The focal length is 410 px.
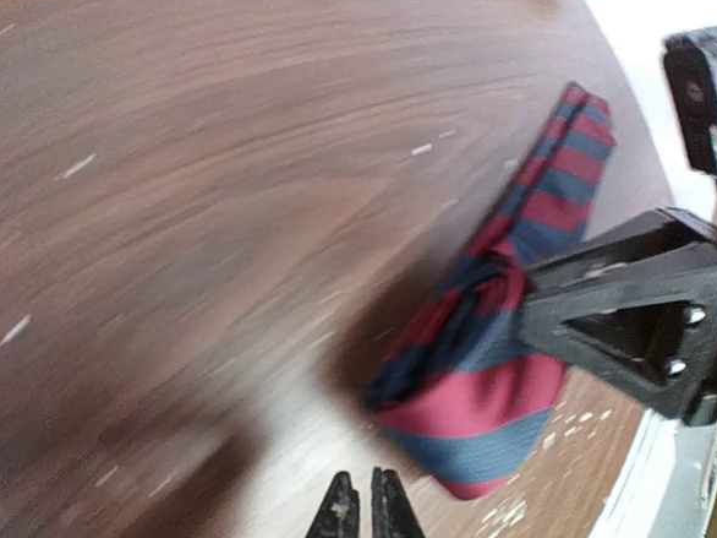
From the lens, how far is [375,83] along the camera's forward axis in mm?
160

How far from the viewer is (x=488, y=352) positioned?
121 mm

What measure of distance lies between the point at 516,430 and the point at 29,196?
6.41 inches

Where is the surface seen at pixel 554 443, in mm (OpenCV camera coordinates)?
(108, 95, 195)

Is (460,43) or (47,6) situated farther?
(460,43)

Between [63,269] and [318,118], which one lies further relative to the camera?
[318,118]

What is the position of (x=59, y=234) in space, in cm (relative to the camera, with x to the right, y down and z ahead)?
(-8.0, -0.9, 9.0)

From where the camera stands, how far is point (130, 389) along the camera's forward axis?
9.5cm

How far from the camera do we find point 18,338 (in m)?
0.08

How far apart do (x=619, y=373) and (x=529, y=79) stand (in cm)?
20.3

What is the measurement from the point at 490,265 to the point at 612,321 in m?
0.06

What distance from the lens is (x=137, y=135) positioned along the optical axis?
0.347 feet

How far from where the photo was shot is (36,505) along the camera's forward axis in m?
0.07

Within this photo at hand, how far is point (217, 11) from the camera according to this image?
0.409ft

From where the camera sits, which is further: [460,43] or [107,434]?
[460,43]

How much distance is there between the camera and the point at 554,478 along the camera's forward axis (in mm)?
192

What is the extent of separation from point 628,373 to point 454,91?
0.15 metres

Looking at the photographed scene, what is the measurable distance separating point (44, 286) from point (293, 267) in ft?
0.24

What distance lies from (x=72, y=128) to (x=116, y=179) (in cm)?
2.2

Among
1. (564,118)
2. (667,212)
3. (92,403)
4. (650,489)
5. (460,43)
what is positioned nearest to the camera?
(92,403)

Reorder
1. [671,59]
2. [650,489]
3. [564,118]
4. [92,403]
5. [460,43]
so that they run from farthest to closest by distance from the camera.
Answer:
[650,489] > [564,118] > [460,43] > [671,59] > [92,403]

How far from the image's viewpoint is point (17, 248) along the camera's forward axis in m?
0.08

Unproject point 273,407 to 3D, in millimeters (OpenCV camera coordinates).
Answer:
(-26, 41, 117)
